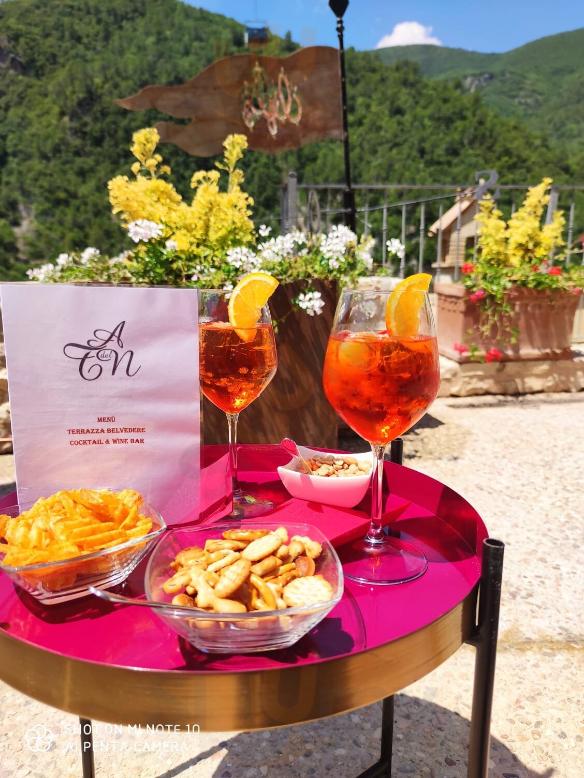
Which is further off, the glass bowl of chips at (245, 583) or the white ceramic bowl at (325, 484)? -> the white ceramic bowl
To pick up the wine glass with orange drink at (381, 401), how wide is it across (centimetres)? Roughly is fine. Spell it out. -> eight centimetres
real length of the glass bowl of chips at (245, 583) (centimetres)? Roughly is fine. Spell it out. -> thirteen centimetres
How big is the wine glass with orange drink at (381, 401) along its longest side (centimetres)? Roughly is fine. Spell it out. -> twenty-three centimetres
i need the depth for the orange slice garnish at (250, 302)
Answer in centimetres. Roughly is fine. Spell it out. -> sixty-eight centimetres
